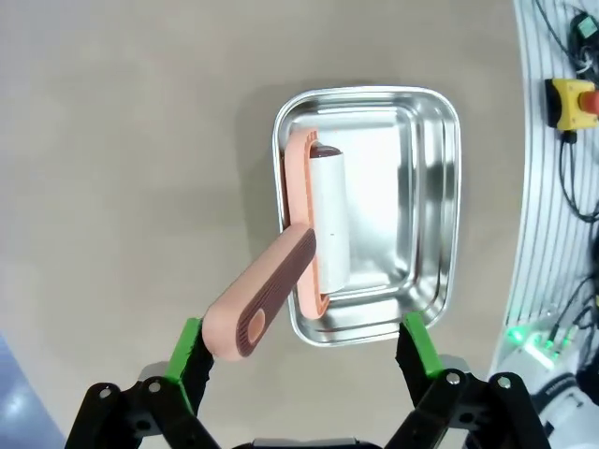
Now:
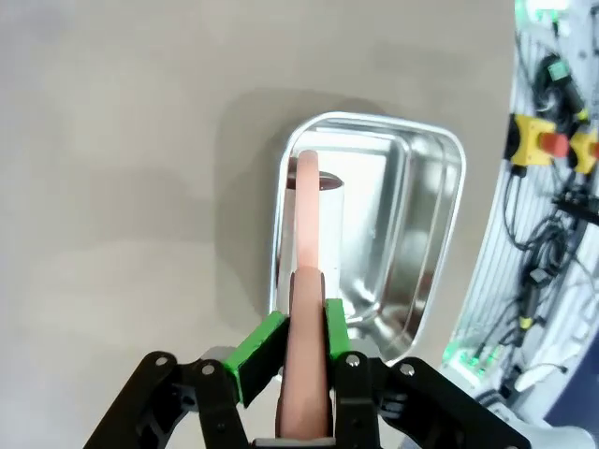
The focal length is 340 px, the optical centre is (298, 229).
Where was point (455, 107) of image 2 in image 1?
[459, 72]
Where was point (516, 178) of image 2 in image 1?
[568, 145]
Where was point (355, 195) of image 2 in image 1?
[373, 170]
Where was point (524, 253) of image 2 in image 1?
[592, 225]
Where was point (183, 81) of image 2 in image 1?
[200, 92]
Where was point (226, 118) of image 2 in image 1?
[240, 116]
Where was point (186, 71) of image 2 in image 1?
[201, 84]
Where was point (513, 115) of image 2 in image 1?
[550, 80]
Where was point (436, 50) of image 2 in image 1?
[426, 23]
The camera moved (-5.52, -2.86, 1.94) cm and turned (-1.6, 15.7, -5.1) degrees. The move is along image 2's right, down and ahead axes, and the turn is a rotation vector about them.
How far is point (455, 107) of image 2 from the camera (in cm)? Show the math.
In image 1: (459, 72)
Lens distortion: too large to triangulate
Estimated depth ~ 25.5 cm
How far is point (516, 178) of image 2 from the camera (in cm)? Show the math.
In image 1: (568, 145)
Lens distortion: too large to triangulate
Estimated depth ~ 51.6 cm
